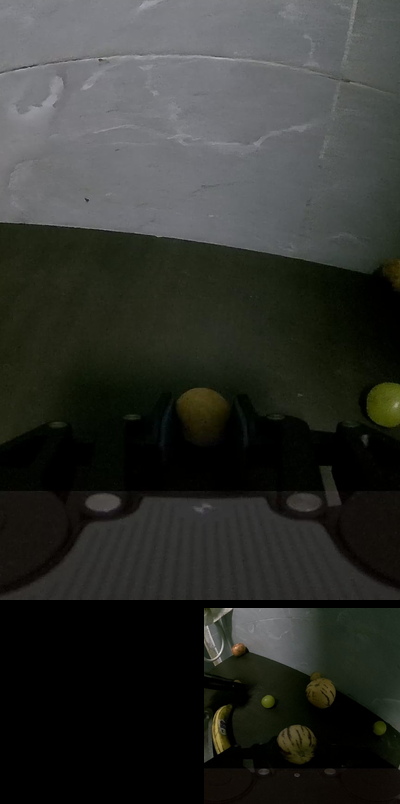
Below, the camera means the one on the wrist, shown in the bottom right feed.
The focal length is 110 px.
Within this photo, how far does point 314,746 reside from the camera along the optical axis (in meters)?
0.12

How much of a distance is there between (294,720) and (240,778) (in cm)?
15.5

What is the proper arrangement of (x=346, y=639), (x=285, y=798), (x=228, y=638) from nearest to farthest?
1. (x=285, y=798)
2. (x=346, y=639)
3. (x=228, y=638)

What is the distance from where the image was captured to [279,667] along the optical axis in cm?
31.0

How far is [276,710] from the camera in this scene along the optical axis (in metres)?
0.21

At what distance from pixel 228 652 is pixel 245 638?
1.157 ft

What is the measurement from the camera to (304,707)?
214mm

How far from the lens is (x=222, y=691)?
10.32 inches

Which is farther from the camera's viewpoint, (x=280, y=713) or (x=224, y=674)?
(x=224, y=674)

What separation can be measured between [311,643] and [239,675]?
23.3 cm

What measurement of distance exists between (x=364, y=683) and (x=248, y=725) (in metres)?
0.23

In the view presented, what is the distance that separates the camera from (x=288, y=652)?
276mm

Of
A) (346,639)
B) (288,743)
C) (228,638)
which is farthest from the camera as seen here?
(228,638)

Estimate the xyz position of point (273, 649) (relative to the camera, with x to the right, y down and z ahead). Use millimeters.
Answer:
(-85, -175, 307)

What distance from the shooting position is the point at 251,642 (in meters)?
0.36

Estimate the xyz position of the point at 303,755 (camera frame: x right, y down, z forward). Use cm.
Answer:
(0.2, 5.4, 11.5)

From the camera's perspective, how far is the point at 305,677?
0.903 ft

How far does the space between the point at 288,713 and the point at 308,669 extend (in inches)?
4.96

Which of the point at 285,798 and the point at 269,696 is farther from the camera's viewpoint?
the point at 269,696

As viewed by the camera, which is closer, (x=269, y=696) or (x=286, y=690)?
(x=269, y=696)

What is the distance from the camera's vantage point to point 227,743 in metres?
0.15

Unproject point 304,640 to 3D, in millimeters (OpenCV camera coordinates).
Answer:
(6, -143, 218)

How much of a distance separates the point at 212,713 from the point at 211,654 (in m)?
0.62
